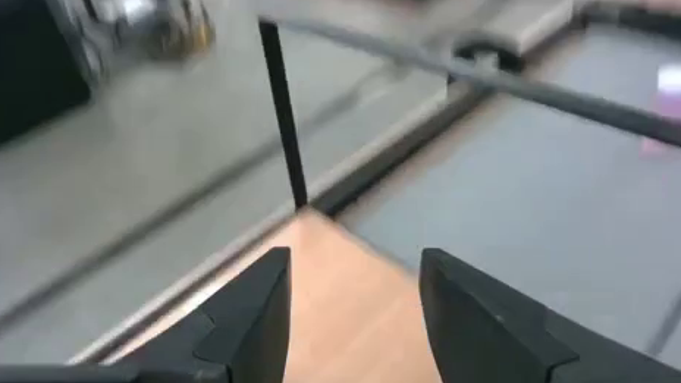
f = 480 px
> Which way and how far, on each of its three axes, should the hand travel to reach the pink bottle? (in inches)
Approximately 10.5 inches to the right, 0.4 inches up and 10.6 inches forward.
